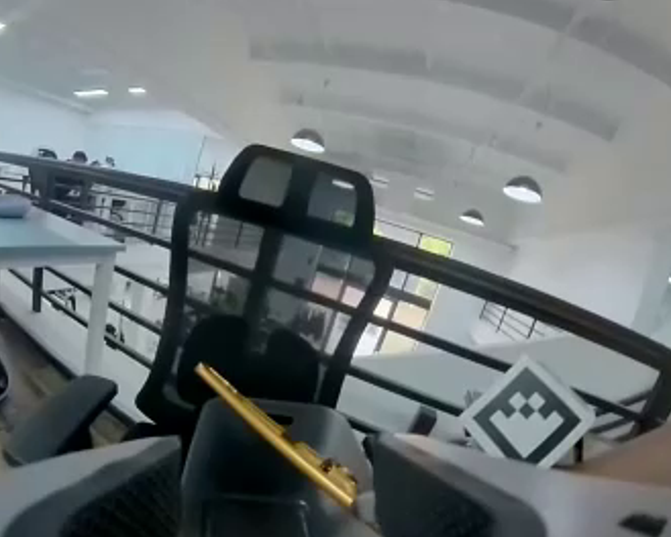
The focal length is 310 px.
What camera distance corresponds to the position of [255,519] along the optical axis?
0.462 m

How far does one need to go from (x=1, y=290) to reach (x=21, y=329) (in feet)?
1.525

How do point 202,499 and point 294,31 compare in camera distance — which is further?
point 294,31

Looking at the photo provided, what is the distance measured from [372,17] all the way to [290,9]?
1.007m

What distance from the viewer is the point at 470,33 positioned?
9.856 feet

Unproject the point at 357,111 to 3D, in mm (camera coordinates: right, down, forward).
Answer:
(437, -2663, 5013)

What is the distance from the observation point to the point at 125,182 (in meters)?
1.015

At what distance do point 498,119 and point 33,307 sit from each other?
5.672 meters

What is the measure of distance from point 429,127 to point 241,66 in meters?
3.140

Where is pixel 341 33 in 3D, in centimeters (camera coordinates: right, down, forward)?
(18.6, -308.1, 357.4)

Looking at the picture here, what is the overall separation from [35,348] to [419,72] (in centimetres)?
506.2

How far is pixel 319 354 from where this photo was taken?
0.683 m

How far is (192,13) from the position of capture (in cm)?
310.2

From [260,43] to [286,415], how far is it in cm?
515.3

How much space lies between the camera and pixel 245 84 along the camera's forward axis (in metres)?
4.604

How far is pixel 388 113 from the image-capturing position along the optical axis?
4.852 metres

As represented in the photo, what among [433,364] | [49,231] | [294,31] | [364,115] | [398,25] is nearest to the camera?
[49,231]

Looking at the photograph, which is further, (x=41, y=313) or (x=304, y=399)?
(x=41, y=313)

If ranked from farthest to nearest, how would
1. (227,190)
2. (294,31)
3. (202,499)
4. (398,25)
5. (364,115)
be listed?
1. (364,115)
2. (294,31)
3. (398,25)
4. (227,190)
5. (202,499)

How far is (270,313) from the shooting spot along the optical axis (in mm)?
664

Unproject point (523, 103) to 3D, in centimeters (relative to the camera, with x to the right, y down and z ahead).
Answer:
(261.5, -224.5, 377.4)

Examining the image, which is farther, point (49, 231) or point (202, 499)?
point (49, 231)

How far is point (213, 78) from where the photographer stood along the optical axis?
403.1 centimetres
